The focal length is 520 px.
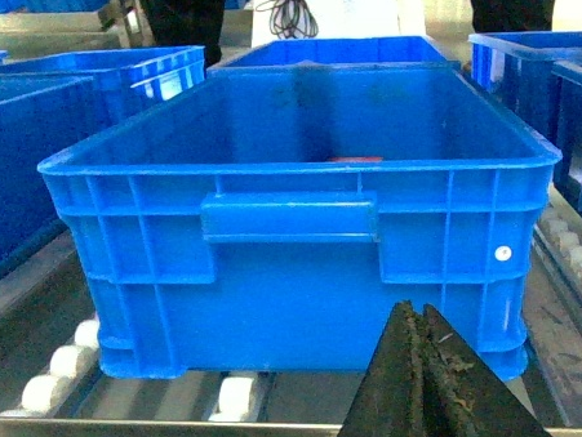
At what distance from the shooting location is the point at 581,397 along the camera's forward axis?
305mm

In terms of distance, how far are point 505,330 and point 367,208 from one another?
0.452ft

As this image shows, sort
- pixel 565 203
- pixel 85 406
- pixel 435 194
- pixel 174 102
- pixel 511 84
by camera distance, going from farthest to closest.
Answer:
1. pixel 511 84
2. pixel 565 203
3. pixel 174 102
4. pixel 85 406
5. pixel 435 194

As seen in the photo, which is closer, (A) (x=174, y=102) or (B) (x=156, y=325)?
(B) (x=156, y=325)

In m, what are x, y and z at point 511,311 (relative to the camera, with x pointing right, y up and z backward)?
(0.146, -0.062, -0.327)

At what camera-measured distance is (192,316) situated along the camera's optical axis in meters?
0.352

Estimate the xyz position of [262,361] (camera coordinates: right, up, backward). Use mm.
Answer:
(-19, -100, -359)

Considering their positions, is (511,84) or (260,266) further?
(511,84)

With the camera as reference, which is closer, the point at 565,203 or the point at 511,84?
the point at 565,203

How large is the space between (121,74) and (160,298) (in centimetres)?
56.6

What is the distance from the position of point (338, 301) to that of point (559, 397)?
15.4 centimetres

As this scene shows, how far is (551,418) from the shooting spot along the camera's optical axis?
30.9cm

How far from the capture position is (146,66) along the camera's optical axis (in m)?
0.891

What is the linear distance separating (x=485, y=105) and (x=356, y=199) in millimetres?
226

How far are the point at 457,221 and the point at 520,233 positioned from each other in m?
0.042

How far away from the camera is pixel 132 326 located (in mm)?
357

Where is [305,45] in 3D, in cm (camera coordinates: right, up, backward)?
(3.2, 37.7, -113.2)

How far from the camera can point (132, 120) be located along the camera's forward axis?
0.455 m

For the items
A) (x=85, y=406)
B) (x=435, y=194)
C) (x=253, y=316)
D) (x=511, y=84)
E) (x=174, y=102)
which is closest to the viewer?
(x=435, y=194)

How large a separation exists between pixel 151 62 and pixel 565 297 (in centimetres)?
74.7

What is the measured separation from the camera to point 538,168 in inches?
11.03

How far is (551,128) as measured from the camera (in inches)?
26.88

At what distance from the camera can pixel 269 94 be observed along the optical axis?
699 millimetres
